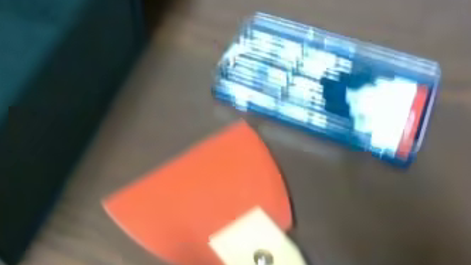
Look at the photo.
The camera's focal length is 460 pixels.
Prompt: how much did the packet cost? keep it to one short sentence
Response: i can't tell its price from the photo.

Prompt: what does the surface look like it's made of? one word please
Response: wood

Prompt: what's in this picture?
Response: it's a blurry shot of a shiny blue and white packet with a red end on a brown surface, with an orange-red gripper piece at the bottom and something dark teal on the left.

